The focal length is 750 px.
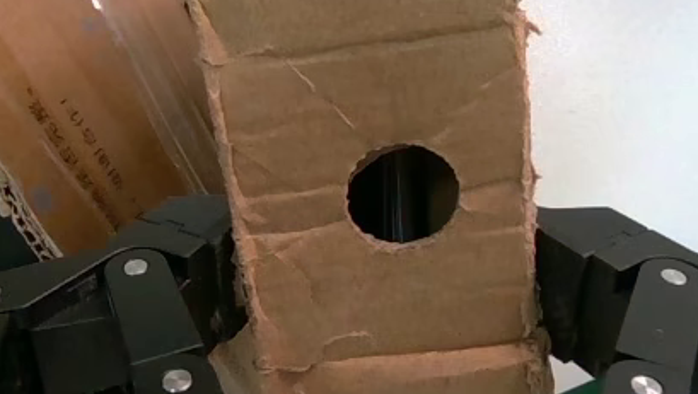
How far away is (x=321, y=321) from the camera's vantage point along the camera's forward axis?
0.133 meters

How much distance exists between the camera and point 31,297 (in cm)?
11.4

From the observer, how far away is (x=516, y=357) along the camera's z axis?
0.445 ft

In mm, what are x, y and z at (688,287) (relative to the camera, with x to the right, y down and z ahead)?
(52, 14, 117)

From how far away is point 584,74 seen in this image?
14.84 inches

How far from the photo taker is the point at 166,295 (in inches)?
4.44

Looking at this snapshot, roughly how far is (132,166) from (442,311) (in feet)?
0.421

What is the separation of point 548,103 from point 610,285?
274 millimetres

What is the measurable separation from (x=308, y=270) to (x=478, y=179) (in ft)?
0.108

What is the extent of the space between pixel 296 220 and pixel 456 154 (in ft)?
0.095

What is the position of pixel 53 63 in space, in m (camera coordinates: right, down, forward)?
(-0.085, -0.038, 0.207)

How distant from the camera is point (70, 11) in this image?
22.8 centimetres

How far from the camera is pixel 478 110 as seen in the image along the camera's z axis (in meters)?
0.120

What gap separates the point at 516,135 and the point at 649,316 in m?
0.034

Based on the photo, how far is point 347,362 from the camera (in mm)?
135

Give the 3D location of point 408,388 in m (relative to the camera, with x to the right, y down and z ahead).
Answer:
(0.011, 0.034, 0.137)

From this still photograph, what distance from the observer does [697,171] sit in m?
0.403

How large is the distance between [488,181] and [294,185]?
0.032 meters
